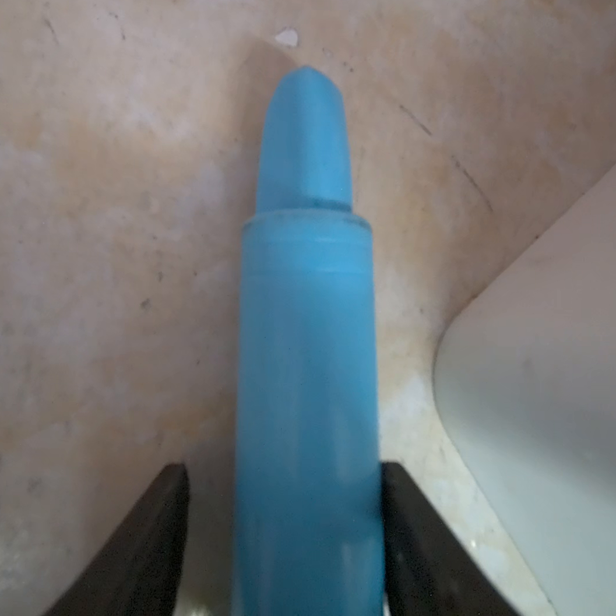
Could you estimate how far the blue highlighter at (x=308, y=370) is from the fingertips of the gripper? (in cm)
About 3.4cm.
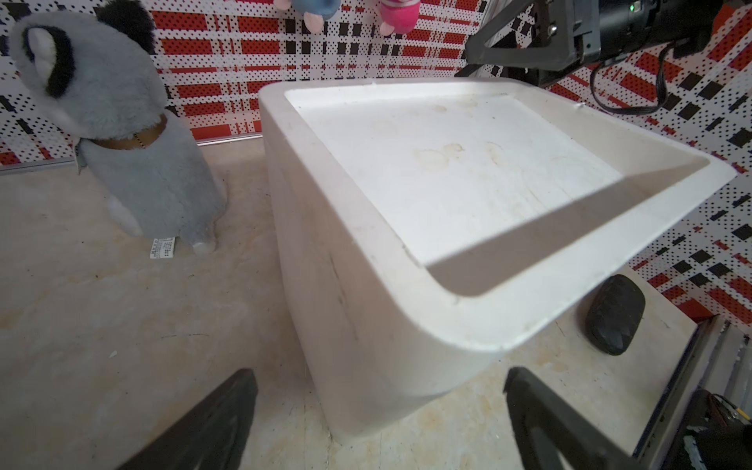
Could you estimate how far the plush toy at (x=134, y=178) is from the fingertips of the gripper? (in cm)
About 36.6cm.
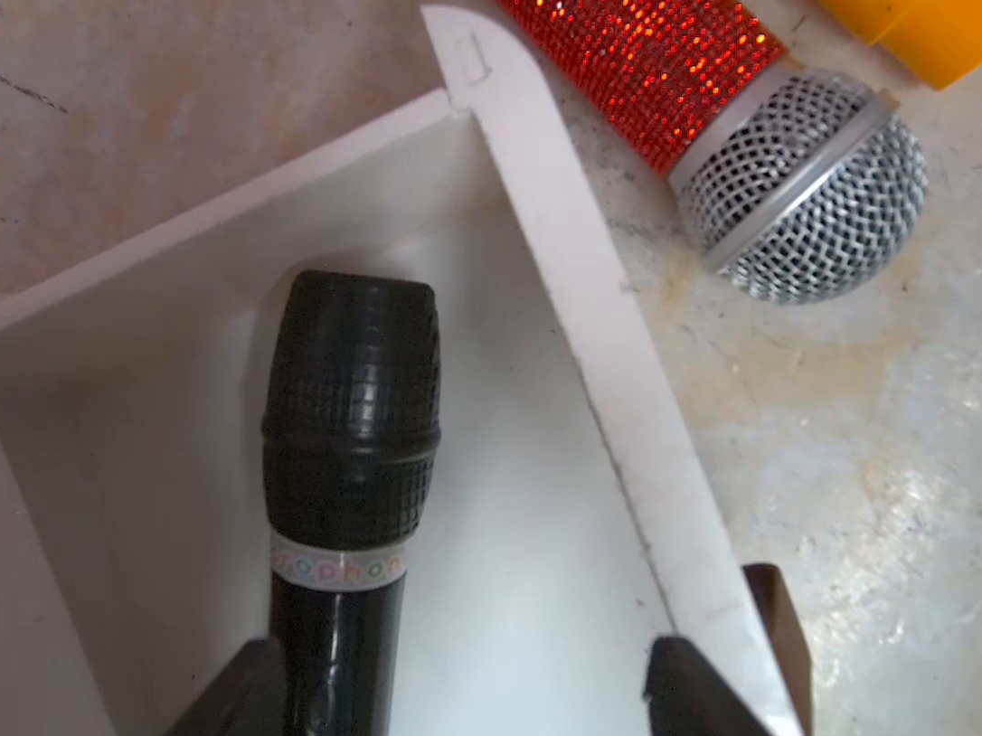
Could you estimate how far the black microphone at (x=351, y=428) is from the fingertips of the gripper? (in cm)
About 5.8cm.
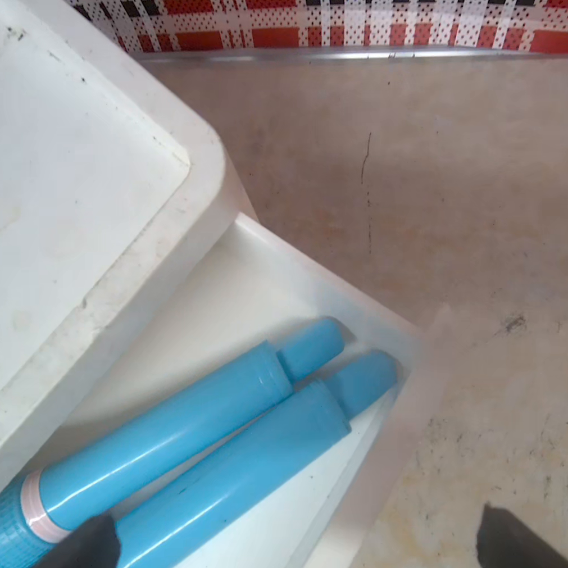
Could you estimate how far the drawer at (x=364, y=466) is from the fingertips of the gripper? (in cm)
About 6.3cm.
